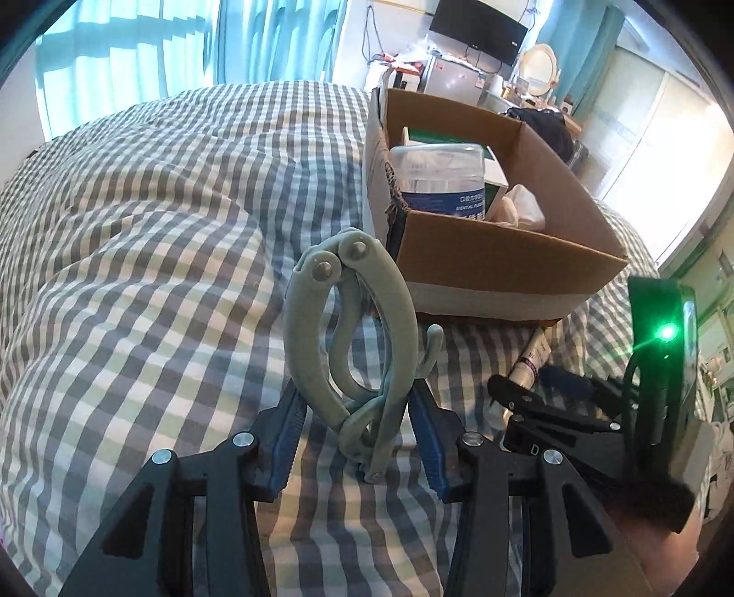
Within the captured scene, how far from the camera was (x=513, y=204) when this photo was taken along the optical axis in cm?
21.0

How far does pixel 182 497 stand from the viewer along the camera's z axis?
0.056 m

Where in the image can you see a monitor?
[477, 30]

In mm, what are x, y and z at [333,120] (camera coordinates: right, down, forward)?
(-33, -277, 333)

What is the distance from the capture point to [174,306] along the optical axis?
126 millimetres

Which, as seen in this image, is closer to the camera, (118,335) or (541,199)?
(118,335)

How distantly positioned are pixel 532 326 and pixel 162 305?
0.906ft

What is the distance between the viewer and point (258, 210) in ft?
0.760

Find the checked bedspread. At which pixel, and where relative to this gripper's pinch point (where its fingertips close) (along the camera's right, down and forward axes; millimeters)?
(137, 229), offset (-152, -94, 16)

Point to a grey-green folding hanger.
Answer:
(353, 331)

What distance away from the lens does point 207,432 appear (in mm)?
91

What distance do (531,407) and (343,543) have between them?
11.9 cm

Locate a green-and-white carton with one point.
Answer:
(493, 177)

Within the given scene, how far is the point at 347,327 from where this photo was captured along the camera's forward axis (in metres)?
0.104

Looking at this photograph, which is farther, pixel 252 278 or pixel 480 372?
pixel 480 372

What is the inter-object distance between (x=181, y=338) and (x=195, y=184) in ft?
0.518

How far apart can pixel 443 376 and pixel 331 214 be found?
0.568 ft

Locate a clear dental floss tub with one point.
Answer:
(440,179)

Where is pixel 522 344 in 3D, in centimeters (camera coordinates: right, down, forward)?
(14.1, 2.5, 20.8)

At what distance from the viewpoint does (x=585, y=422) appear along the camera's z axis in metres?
0.102

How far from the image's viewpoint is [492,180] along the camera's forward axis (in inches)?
7.39

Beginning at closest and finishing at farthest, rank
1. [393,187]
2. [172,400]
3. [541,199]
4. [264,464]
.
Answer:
[264,464], [172,400], [393,187], [541,199]

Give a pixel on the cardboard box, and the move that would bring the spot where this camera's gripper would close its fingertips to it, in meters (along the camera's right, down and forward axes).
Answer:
[496, 256], offset (0.075, -0.066, 0.005)
